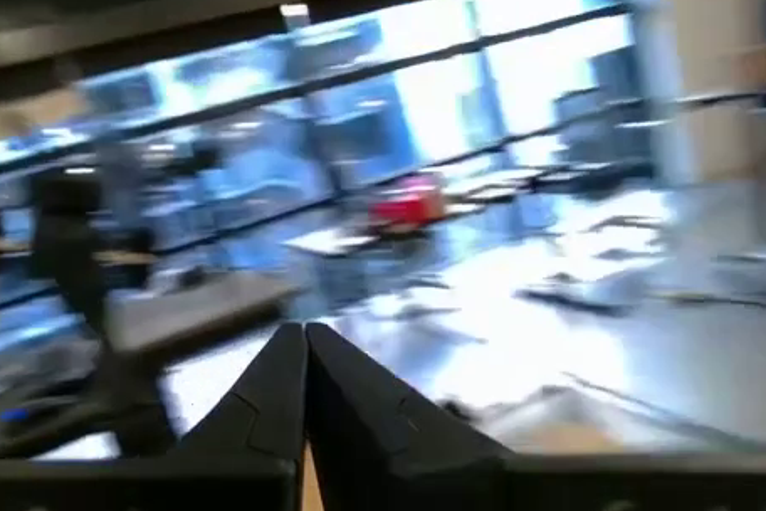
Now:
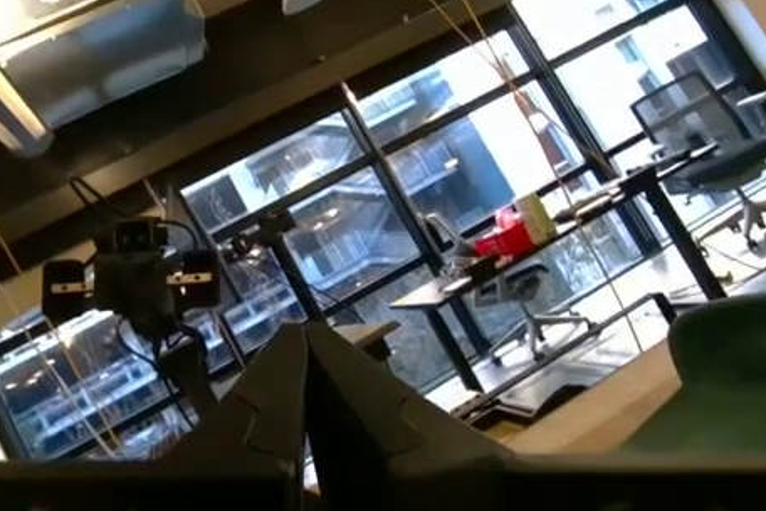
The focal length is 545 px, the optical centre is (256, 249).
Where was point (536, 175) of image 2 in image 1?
[445, 142]
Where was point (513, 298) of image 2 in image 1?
[395, 257]
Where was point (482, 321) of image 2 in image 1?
[366, 273]
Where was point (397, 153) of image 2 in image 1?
[322, 92]
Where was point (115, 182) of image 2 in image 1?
[26, 50]
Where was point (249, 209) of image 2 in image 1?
[167, 107]
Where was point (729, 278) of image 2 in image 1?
[578, 279]
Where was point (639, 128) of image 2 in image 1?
[548, 124]
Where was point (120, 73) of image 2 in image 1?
out of view
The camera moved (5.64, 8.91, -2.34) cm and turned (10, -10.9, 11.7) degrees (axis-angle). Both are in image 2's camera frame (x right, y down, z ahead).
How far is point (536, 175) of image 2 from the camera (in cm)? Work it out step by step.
Match in image 1: (445, 142)
Lens distortion: small
With the camera's turn undone = (445, 142) rotated by (-10, 10.9, -11.7) degrees = (545, 184)
Disparity in x = 545 - 536 = 9 px, too small to triangulate
Depth ≈ 378.9 cm
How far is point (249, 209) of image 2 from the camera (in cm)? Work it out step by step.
Match in image 1: (167, 107)
Lens distortion: small
With the camera's turn undone = (167, 107) rotated by (-10, 10.9, -11.7) degrees = (256, 216)
Disparity in x = 256 - 249 = 7 px, too small to triangulate
Depth ≈ 364.3 cm
